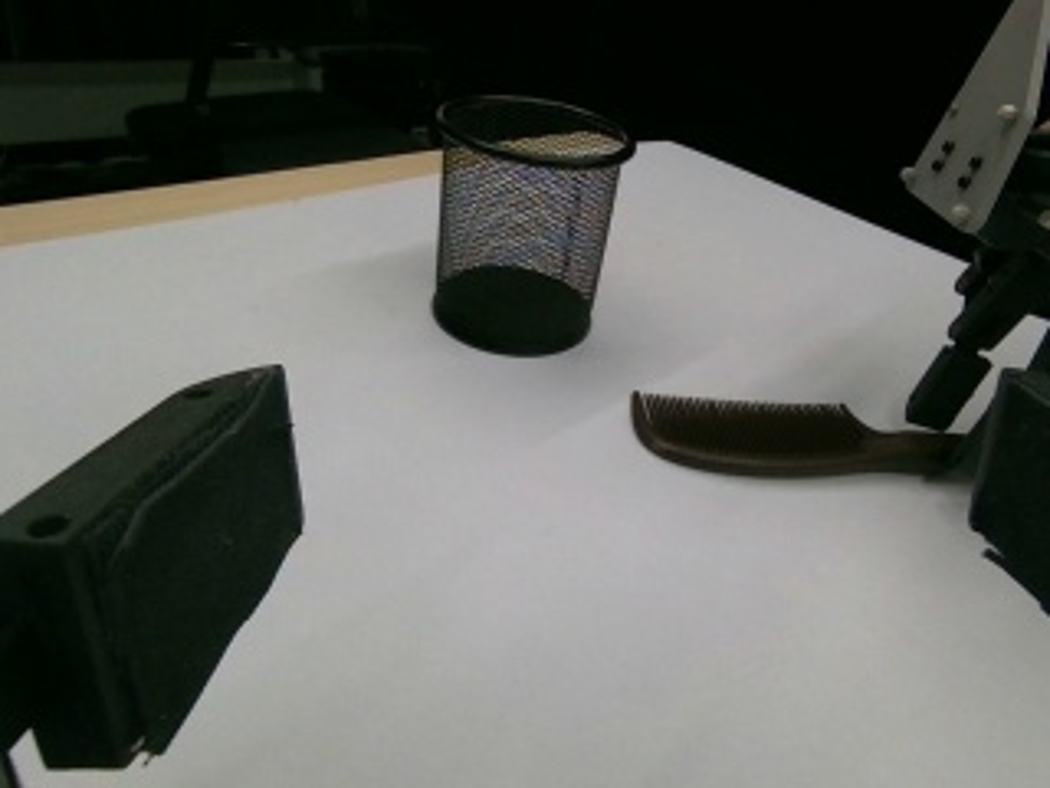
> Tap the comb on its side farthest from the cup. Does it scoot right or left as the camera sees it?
left
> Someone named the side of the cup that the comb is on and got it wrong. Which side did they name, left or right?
left
